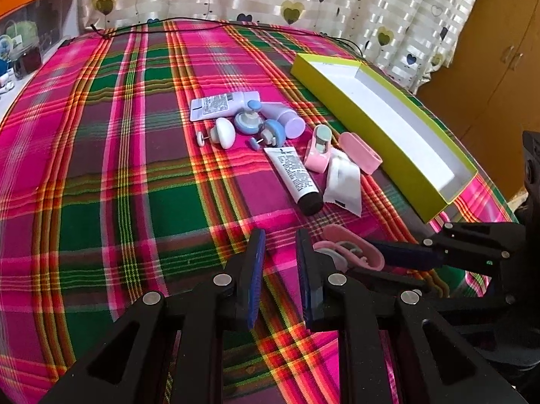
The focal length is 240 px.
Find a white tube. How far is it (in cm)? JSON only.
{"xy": [291, 170], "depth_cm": 18.2}
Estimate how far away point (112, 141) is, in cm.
16.7
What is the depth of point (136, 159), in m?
0.162
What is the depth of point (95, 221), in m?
0.120
